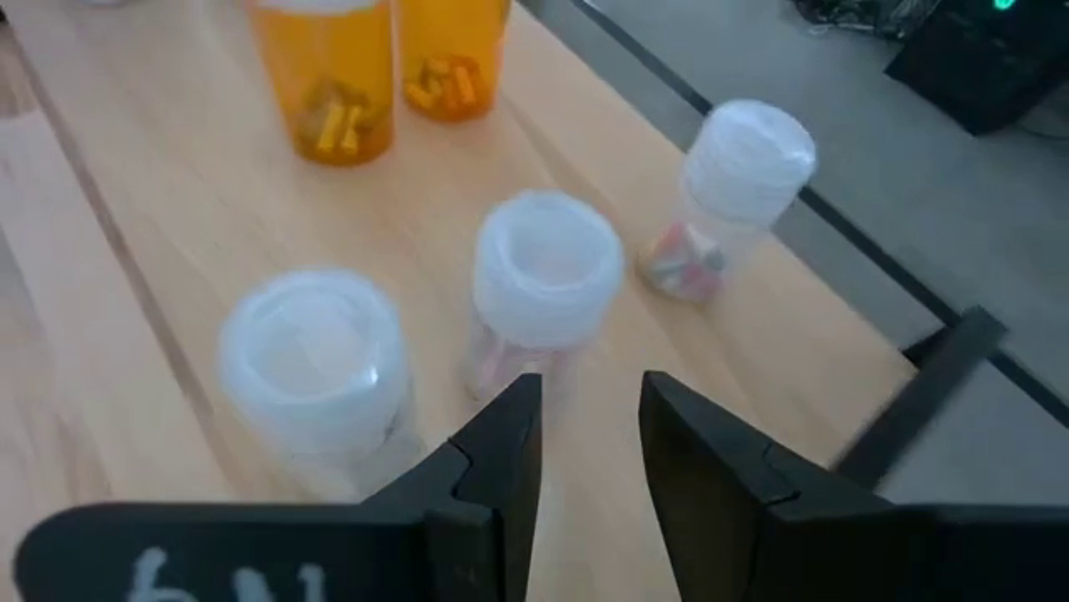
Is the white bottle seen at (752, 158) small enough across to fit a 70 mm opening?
yes
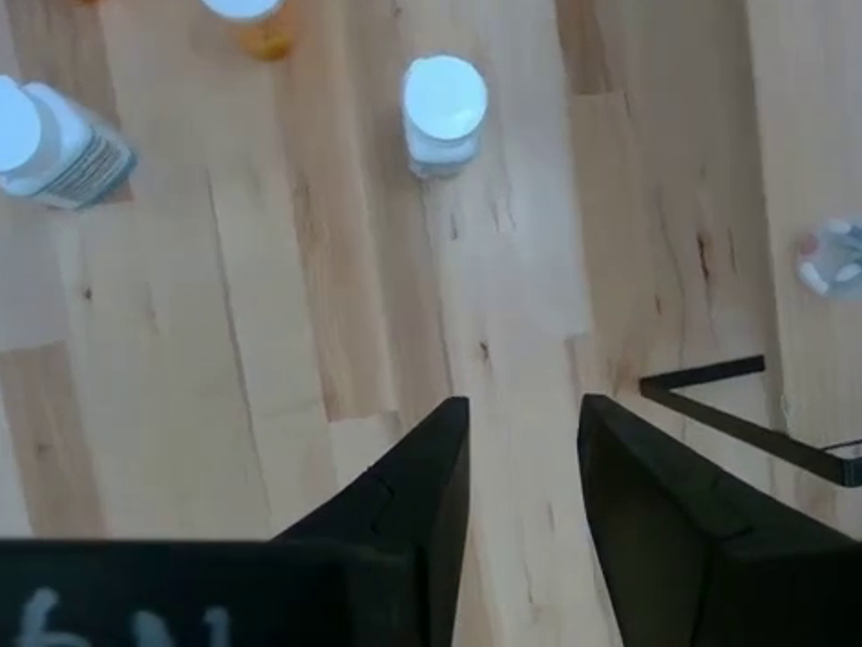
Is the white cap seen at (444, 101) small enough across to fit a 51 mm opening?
yes
